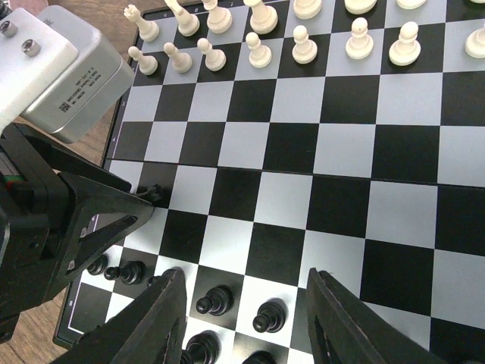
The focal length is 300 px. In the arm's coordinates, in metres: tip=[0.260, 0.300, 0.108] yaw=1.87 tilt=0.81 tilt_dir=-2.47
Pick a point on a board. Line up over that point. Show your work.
Board: at (339, 164)
Spot straight below the gripper: (295, 282)
Offset right in the picture ≈ 0.029 m
Offset up in the picture ≈ 0.064 m
Picture right, in the arm's axes = (cos(yaw), sin(yaw)) = (cos(1.87), sin(1.87)) = (-0.295, 0.956)
Picture up, in the arm's axes = (-sin(yaw), cos(yaw)) = (-0.956, -0.295)
Move = offset right * picture right + offset up * picture up = 0.029 * (-0.295, 0.956) + 0.064 * (-0.956, -0.295) = (-0.070, 0.009) m
Goal = tip + move = (0.260, 0.300) + (-0.070, 0.009) = (0.190, 0.309) m
Length of the move = sqrt((-0.070)^2 + 0.009^2) = 0.071 m
Already lined up (within 0.02 m)? 0.071 >= 0.02, so no
